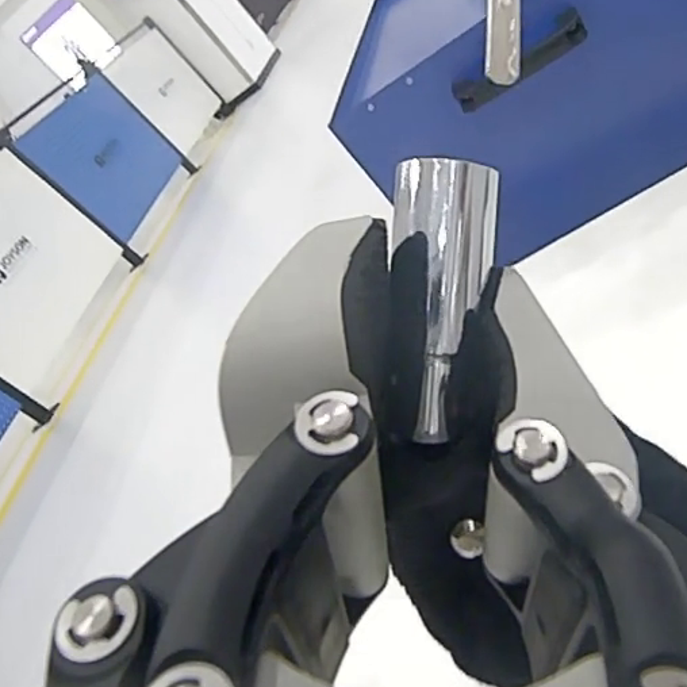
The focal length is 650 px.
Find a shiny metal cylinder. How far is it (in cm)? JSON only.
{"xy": [449, 202], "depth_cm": 11.8}
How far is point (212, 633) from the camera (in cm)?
6.3
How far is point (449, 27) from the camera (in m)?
0.705
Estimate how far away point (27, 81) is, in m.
5.399
